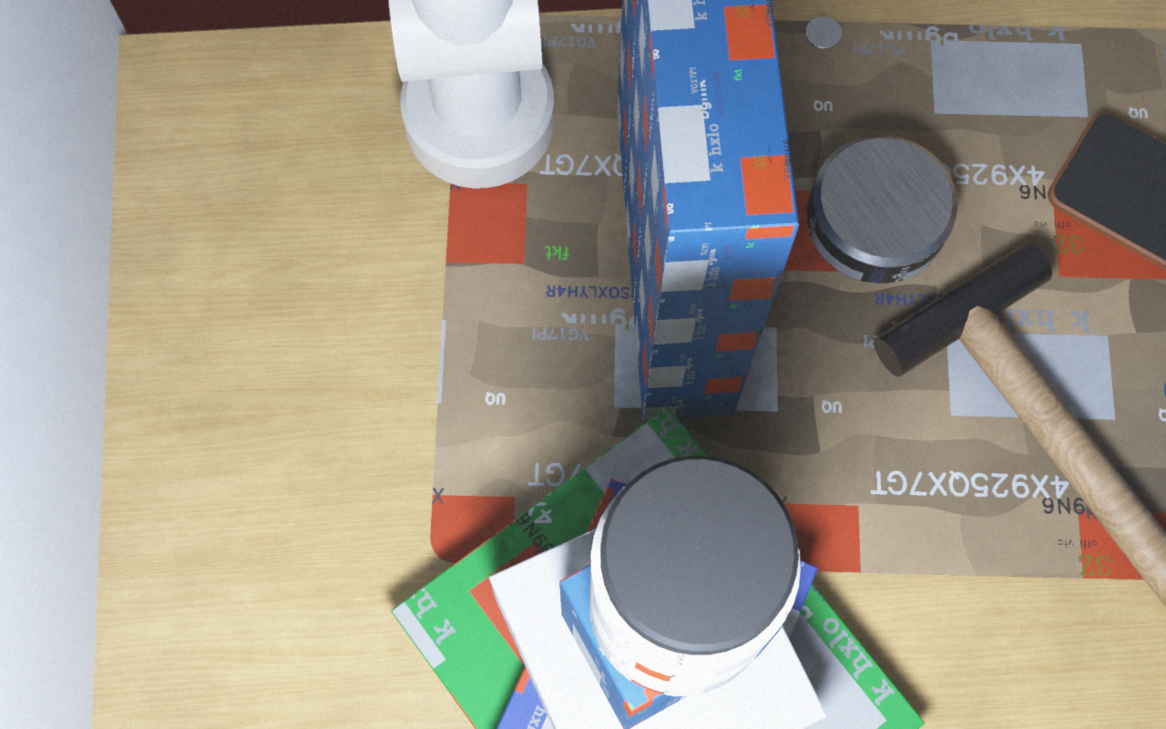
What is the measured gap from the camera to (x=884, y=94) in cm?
95.3

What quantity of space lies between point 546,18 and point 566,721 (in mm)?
467

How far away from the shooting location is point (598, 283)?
2.991 feet

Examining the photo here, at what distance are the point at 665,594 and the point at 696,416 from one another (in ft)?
1.218

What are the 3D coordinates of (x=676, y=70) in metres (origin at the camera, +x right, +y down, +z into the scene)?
(0.040, -0.125, 0.646)

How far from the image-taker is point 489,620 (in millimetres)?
809

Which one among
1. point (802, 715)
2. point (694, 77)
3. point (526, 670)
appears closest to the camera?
point (694, 77)

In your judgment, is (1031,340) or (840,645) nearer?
(840,645)

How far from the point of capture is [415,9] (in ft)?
2.556

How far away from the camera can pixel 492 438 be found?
881mm

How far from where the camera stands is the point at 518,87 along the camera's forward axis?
0.891 metres

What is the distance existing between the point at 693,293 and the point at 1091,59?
41.4 centimetres

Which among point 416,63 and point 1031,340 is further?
point 1031,340

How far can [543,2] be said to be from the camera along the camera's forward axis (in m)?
1.703

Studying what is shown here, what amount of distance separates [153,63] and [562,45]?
25.8cm

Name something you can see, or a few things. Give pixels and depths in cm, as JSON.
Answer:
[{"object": "jar", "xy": [691, 574], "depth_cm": 51.8}, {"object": "coin", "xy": [823, 33], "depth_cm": 96.4}]

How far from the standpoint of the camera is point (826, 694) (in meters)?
0.797

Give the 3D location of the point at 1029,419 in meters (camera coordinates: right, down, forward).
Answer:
(0.255, 0.031, 0.866)
